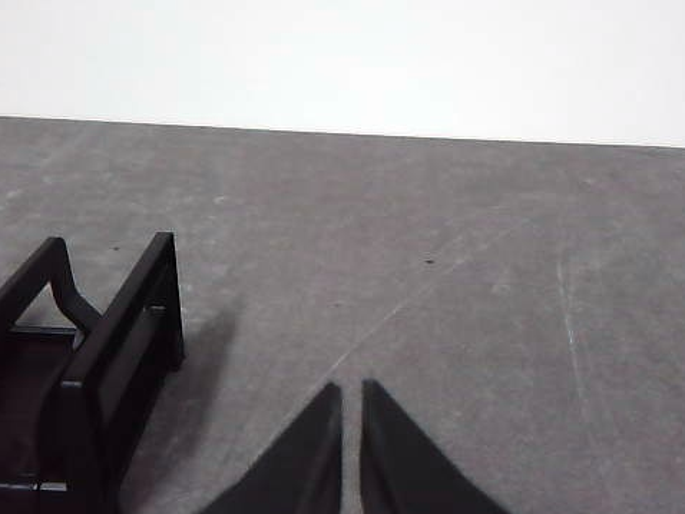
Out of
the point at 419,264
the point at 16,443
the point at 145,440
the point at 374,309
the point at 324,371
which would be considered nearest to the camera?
the point at 16,443

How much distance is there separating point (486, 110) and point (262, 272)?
0.389 m

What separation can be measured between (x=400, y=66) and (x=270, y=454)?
65.3 centimetres

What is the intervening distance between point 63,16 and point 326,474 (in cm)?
71.0

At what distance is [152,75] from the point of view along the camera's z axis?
70.5cm

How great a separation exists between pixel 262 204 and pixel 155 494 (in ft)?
1.004

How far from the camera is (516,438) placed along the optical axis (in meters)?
0.316

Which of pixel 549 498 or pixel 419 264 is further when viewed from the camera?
pixel 419 264

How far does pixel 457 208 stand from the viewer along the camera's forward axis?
55.9 centimetres

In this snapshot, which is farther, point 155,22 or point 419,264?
point 155,22

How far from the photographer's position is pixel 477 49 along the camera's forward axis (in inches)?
27.07

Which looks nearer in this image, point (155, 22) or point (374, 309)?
point (374, 309)

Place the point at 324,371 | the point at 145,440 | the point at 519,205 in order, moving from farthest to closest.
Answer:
the point at 519,205 > the point at 324,371 > the point at 145,440

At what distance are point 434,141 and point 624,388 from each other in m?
0.423

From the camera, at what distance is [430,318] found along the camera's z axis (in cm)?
40.4

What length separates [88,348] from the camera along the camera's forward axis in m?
0.240

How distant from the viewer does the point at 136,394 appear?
28.5cm

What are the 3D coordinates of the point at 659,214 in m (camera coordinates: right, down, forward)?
(0.279, -0.038, 0.568)

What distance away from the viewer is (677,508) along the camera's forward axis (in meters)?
0.283

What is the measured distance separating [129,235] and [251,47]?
29.9cm

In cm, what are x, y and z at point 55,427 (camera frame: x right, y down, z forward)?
(-12.3, 7.3, 28.1)

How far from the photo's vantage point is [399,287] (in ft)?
1.431

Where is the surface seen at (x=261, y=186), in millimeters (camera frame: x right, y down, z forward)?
(-73, -63, 578)
